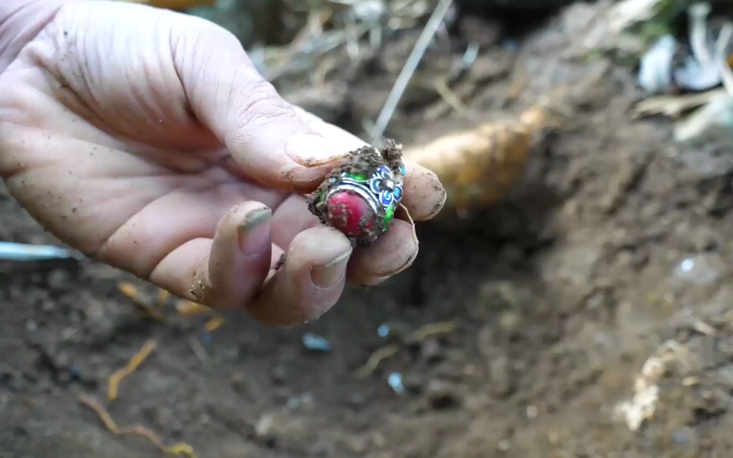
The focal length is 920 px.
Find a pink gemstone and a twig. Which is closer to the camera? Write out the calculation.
Pink gemstone: at (350, 213), depth: about 26.5 cm
Twig: at (135, 429), depth: about 35.5 cm
Depths: 26.5 < 35.5
Closer to the camera: pink gemstone
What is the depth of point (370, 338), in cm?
42.0
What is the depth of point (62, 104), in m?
0.324
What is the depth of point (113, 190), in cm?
31.6
